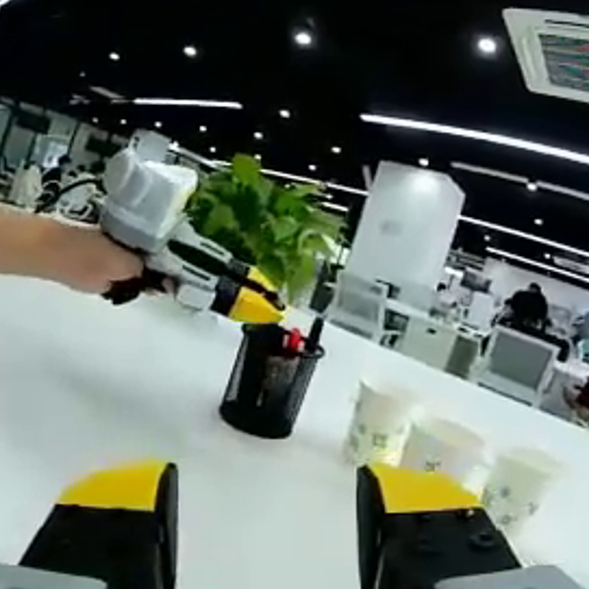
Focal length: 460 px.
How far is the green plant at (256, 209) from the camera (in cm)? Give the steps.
Actual span ~ 28.3 cm
Edges: (209, 175), (324, 258)
Span in pixels = sqrt((324 - 209)**2 + (258 - 175)**2) = 142 px
Distance = focal length * actual span / span in pixels = 460 * 28.3 / 142 = 91.7 cm
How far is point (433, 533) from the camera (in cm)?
7.3
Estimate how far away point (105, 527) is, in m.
0.07
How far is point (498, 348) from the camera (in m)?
2.47
